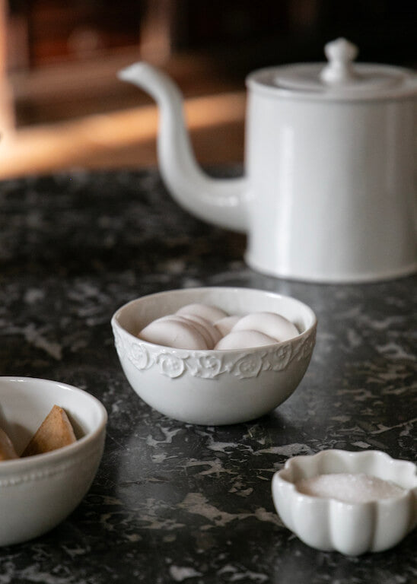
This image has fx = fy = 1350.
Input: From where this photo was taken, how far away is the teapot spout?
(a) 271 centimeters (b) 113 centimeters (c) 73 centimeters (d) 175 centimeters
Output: b
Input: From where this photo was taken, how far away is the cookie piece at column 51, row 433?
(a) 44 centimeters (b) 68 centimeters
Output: b
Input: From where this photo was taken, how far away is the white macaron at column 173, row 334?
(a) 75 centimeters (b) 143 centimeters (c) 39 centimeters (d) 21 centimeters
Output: a
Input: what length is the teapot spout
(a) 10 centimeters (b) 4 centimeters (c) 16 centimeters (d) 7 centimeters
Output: c
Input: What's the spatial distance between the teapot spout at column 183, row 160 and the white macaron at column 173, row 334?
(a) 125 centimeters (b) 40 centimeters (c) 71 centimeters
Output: b
